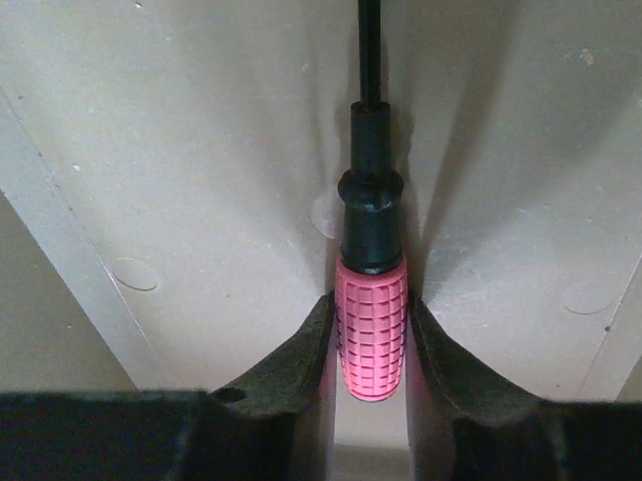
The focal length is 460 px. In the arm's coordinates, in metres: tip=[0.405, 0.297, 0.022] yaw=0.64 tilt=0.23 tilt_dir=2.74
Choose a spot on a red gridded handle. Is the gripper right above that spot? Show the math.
Red gridded handle: at (370, 327)
Going straight down, the gripper lands at: (373, 304)
Gap right in the picture: about 0.002 m
Gap up in the picture: about 0.010 m (as if seen from straight overhead; perspective puts the point's pixel below the landing spot)
Picture right, in the arm's axes = (cos(yaw), sin(yaw)) = (cos(0.64), sin(0.64)) = (0.802, 0.597)
Picture up, in the arm's axes = (-sin(yaw), cos(yaw)) = (-0.597, 0.802)
Move = gap right * picture right + gap up * picture up = 0.002 * (0.802, 0.597) + 0.010 * (-0.597, 0.802) = (-0.004, 0.009) m
Target = tip + move = (0.405, 0.297) + (-0.004, 0.009) = (0.401, 0.306) m
Distance to move = sqrt((-0.004)^2 + 0.009^2) = 0.010 m
Lined up (within 0.02 m)? 0.010 < 0.02, so yes
